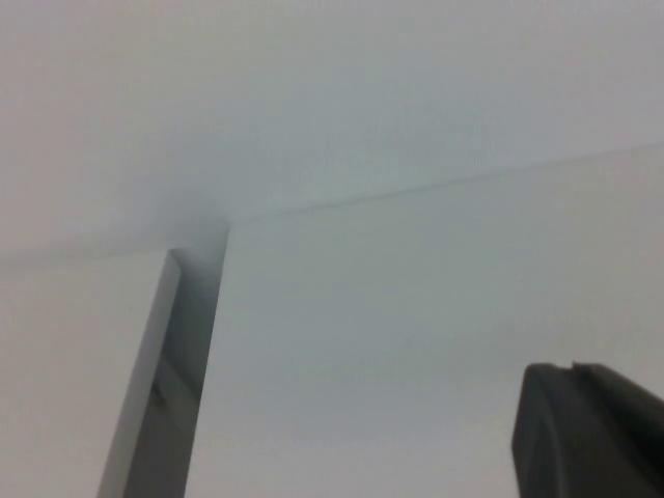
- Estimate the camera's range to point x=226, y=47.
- 48.4cm
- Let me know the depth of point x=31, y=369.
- 56.6cm
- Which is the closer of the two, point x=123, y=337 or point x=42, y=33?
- point x=42, y=33
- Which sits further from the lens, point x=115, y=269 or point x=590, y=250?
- point x=115, y=269
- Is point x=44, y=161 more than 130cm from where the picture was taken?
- no
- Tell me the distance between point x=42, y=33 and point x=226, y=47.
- 13.8cm
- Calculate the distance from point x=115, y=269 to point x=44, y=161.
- 12.3cm
